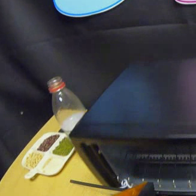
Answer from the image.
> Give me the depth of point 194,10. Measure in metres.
approx. 0.452m
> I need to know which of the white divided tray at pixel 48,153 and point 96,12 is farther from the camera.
point 96,12
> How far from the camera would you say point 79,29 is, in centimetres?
approx. 62.0cm
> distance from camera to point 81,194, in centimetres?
approx. 34.3cm
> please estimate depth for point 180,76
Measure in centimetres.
approx. 27.4cm
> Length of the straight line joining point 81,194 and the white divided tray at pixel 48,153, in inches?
approx. 6.9in
